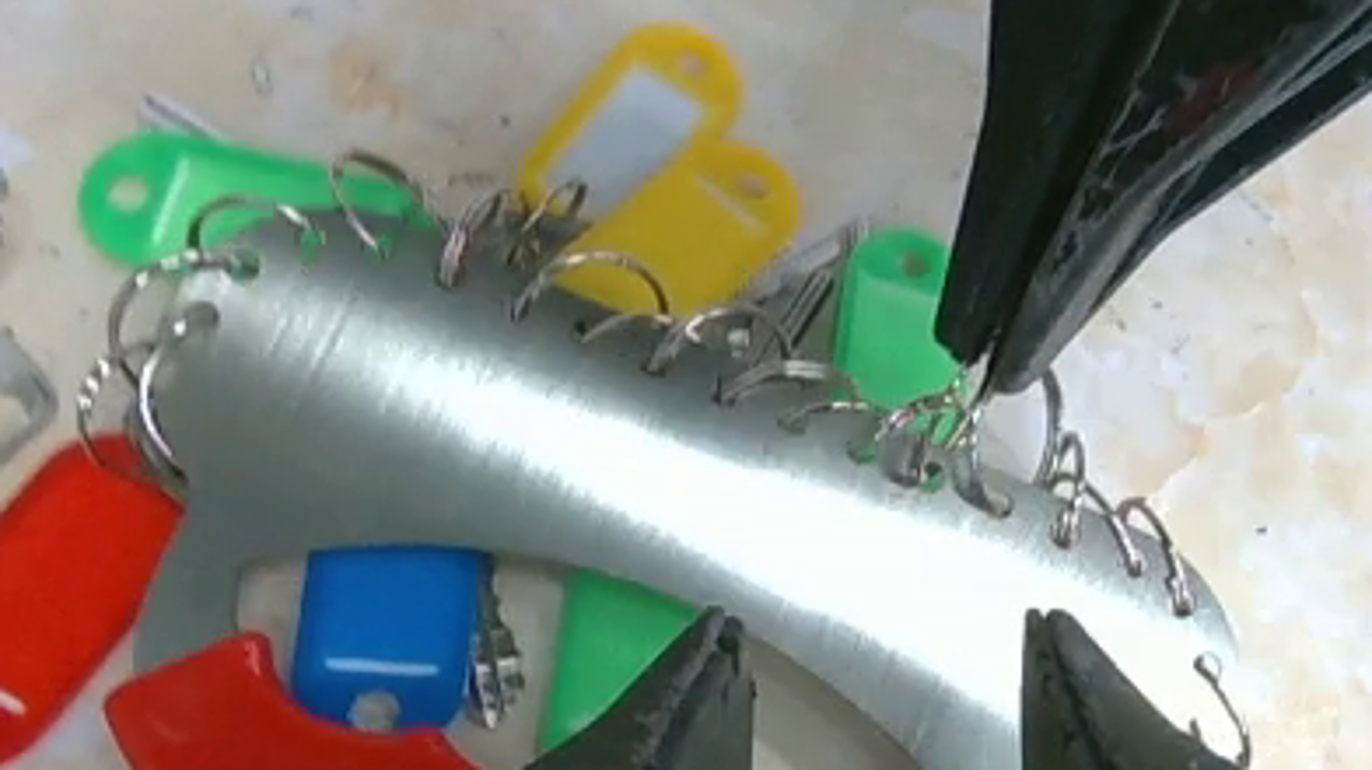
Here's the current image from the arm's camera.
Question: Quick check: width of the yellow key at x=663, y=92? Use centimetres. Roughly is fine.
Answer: About 2 centimetres

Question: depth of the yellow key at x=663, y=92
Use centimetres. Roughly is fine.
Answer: About 23 centimetres

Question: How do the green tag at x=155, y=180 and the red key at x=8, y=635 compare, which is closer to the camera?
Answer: The red key

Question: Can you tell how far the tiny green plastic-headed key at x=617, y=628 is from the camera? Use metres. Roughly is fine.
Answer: About 0.18 metres

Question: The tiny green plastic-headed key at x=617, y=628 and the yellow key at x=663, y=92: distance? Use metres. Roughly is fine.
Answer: About 0.09 metres

